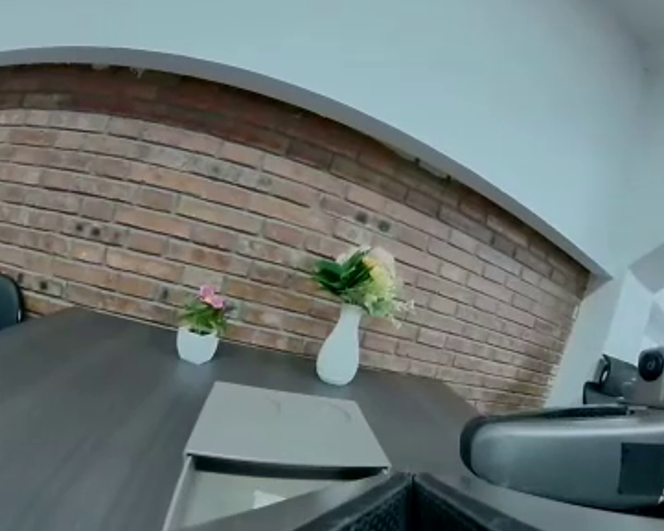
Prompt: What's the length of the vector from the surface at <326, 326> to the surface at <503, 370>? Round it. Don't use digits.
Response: seventy-six centimetres

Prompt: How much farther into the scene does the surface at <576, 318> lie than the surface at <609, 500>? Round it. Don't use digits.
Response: ninety-six centimetres

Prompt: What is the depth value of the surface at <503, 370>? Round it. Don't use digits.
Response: ninety-three centimetres

